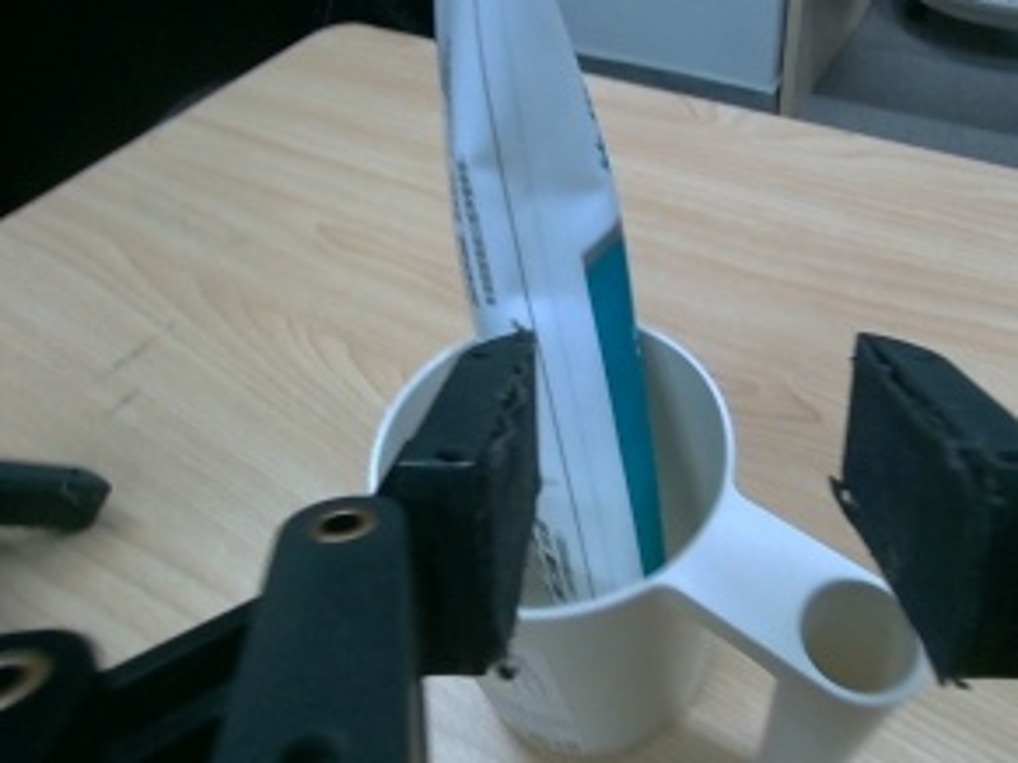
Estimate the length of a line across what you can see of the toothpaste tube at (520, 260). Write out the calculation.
True span ≈ 3.4 cm
Opposite edges: (462, 270), (624, 243)
Apparent span = √((624 − 462)² + (270 − 243)²) = 164 px
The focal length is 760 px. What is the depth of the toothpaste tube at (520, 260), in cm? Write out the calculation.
Distance from the camera = focal length × true span / apparent span = 760 × 3.4 / 164 = 15.8 cm
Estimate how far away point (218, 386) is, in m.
0.30
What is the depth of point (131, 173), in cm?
41.1
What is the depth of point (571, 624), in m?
0.13
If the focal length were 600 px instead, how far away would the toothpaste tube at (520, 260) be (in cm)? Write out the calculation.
Distance from the camera = focal length × true span / apparent span = 600 × 3.4 / 164 = 12.4 cm
